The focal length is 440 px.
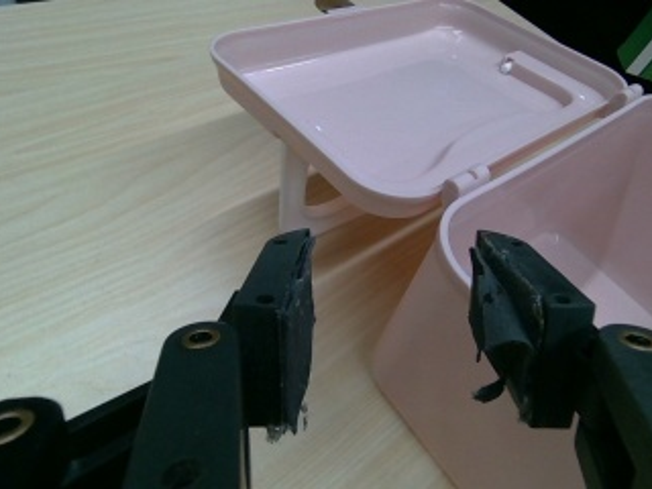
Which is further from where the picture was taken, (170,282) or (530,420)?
(170,282)

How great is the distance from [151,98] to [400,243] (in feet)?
0.742

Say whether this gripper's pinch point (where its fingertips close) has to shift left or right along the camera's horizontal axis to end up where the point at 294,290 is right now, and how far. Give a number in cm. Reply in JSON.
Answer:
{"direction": "left", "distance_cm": 2.3}

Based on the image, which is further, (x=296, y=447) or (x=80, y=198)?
(x=80, y=198)

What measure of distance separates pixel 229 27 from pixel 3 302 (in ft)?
1.044

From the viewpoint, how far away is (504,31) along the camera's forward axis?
307 millimetres

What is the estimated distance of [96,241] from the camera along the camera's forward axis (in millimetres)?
275

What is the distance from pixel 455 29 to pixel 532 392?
0.321 meters

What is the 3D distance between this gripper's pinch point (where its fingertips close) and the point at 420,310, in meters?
0.074

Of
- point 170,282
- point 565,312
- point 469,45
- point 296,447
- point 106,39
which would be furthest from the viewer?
point 106,39

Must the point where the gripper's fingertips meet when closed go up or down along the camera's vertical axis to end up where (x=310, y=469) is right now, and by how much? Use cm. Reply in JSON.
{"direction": "down", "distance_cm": 10.4}

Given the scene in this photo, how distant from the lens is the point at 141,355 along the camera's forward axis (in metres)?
0.240

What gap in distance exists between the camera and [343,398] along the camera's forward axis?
0.793 feet

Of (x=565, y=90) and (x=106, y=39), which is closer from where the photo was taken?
(x=565, y=90)

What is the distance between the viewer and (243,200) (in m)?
0.312

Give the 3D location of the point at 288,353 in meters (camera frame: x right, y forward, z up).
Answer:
(-0.006, 0.076, -0.019)

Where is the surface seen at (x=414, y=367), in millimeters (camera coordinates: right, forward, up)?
(41, 202, -57)

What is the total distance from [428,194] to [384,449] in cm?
13.9

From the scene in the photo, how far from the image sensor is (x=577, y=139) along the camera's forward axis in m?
0.204

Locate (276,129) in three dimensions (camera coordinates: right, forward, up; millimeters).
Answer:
(-23, 213, 55)

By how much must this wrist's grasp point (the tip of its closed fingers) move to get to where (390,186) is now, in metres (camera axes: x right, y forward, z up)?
(0.009, 0.066, 0.031)

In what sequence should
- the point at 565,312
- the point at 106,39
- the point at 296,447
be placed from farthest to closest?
the point at 106,39, the point at 296,447, the point at 565,312

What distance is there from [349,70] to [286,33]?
0.043 m

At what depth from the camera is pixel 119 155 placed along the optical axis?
12.50 inches

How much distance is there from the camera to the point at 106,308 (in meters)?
0.252

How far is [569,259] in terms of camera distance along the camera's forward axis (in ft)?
1.069

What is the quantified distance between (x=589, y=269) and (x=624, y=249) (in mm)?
29
